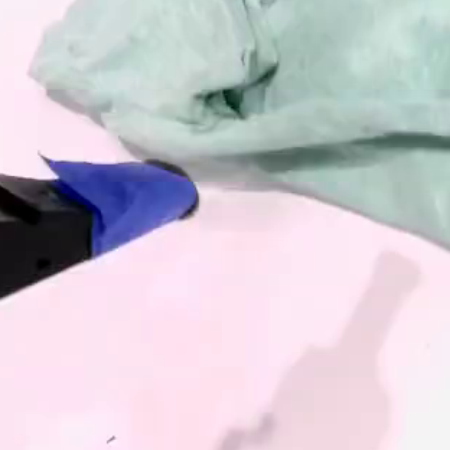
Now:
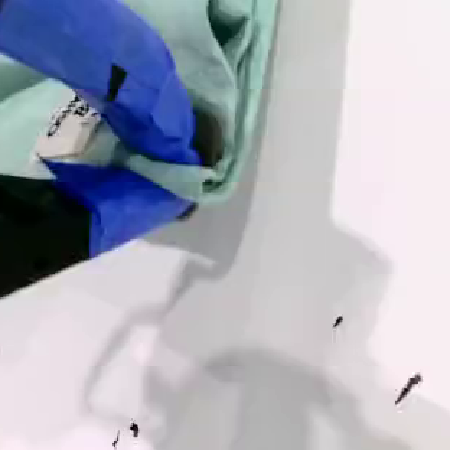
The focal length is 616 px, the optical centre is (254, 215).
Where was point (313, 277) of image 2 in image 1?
out of view
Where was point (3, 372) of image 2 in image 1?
[386, 289]
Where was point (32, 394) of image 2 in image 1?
[422, 318]
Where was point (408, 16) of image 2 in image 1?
out of view
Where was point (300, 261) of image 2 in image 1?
out of view
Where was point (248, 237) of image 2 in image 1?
out of view
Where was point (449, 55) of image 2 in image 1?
out of view
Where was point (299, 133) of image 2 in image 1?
out of view
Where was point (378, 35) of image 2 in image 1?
out of view
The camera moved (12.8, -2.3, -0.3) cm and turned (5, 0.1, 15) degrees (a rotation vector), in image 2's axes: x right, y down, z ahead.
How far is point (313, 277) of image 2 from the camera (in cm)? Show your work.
In image 1: out of view, so can't triangulate
Depth by eye ≈ 13.6 cm
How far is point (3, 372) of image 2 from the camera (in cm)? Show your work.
In image 1: (386, 289)
Lens distortion: too large to triangulate
Depth by eye ≈ 19.8 cm
